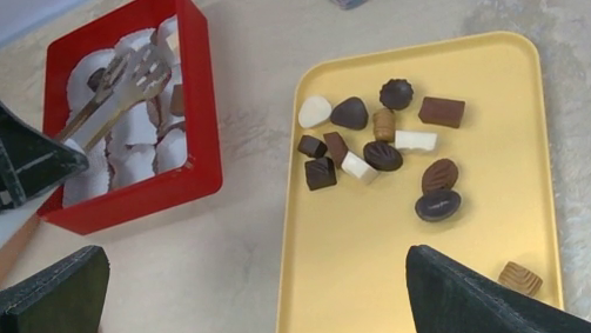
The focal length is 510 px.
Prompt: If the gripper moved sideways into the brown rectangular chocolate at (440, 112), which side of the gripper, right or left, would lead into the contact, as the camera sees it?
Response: right

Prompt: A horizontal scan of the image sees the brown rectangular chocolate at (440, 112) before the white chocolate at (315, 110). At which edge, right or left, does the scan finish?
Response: left

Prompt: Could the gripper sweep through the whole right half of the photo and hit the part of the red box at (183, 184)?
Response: no

